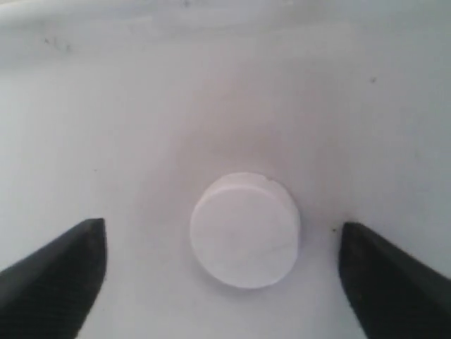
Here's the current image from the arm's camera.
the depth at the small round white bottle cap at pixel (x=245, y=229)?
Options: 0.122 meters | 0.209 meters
0.122 meters
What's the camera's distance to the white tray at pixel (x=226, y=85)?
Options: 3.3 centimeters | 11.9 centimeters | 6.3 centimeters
11.9 centimeters
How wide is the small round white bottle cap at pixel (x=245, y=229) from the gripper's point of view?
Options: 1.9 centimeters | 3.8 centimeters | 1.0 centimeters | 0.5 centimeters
3.8 centimeters
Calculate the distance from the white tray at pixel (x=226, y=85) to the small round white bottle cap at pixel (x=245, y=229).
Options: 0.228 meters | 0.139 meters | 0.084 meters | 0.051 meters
0.051 meters
